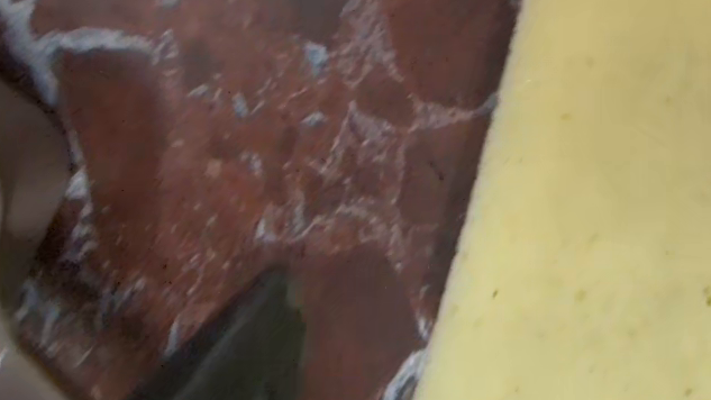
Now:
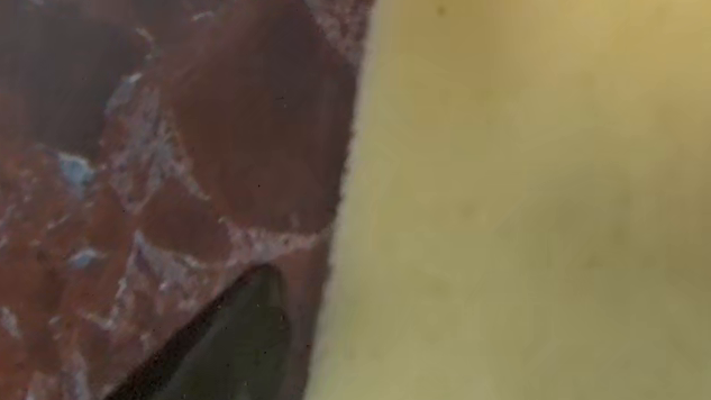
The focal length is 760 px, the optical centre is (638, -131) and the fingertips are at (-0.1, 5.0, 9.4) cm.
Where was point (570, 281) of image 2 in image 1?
[653, 114]
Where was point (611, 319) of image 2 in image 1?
[678, 141]
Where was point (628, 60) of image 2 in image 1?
out of view
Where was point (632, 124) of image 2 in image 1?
[698, 9]
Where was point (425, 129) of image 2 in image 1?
[567, 7]
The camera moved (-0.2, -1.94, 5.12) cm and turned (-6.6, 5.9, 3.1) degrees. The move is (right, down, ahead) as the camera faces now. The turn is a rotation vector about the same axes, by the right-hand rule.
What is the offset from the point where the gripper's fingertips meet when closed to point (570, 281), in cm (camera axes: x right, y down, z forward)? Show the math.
Match in image 1: (653, 114)
Lens distortion: small
Corrected for the turn = (653, 114) rotated by (6.6, -5.9, -3.1) degrees = (586, 22)
Shift in y = 22 - 281 = -259 px
Pixels from centre = 22 - (-131) = 153 px
Depth = (focal length * move down - pixels from centre * move ahead) / shift = (760 * (-1.94) - 153 * 5.12) / (-259) = (-1474.4 - 783.36) / (-259) = -2257.76 / (-259) = 8.7 cm
Right of the camera: about -0.8 cm
Down from the camera: about 4.4 cm
From the fingertips = (right, down, depth) - fingertips = (-0.8, 4.4, 8.7) - (-0.1, 5.0, 9.4) = (-0.7, -0.6, -0.7) cm
If I closed now, would that point be between the fingertips? yes
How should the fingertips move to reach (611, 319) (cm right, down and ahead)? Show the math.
Match in image 1: (678, 141)
Lens distortion: small
Corrected for the turn = (678, 141) rotated by (6.6, -5.9, -3.1) degrees = (611, 45)
Shift in y = 45 - 319 = -274 px
Pixels from centre = 45 - (-131) = 176 px
Depth = (focal length * move down - pixels from centre * move ahead) / shift = (760 * (-1.94) - 176 * 5.12) / (-274) = (-1474.4 - 901.12) / (-274) = -2375.52 / (-274) = 8.7 cm
Right of the camera: about -0.3 cm
Down from the camera: about 4.8 cm
From the fingertips = (right, down, depth) - fingertips = (-0.3, 4.8, 8.7) - (-0.1, 5.0, 9.4) = (-0.2, -0.2, -0.7) cm
If I closed now, would that point be between the fingertips? yes
